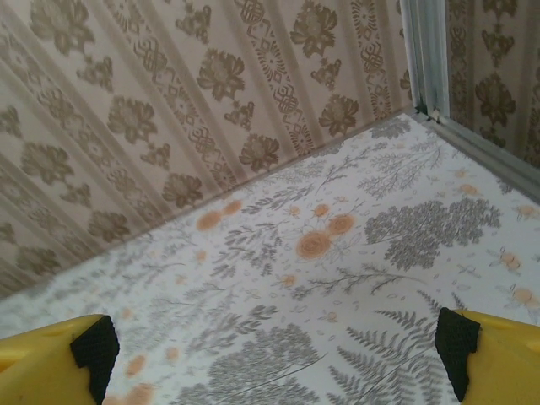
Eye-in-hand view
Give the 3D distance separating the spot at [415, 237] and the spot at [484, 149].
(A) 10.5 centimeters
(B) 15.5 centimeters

B

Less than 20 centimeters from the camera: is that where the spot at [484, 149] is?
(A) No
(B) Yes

A

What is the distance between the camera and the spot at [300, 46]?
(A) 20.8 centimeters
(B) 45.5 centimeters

B

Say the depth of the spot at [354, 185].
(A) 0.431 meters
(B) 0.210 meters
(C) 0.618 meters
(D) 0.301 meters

A

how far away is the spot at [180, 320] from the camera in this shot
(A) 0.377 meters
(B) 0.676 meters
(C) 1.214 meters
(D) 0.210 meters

A

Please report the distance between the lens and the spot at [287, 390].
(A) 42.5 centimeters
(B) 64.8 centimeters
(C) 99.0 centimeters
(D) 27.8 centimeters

D

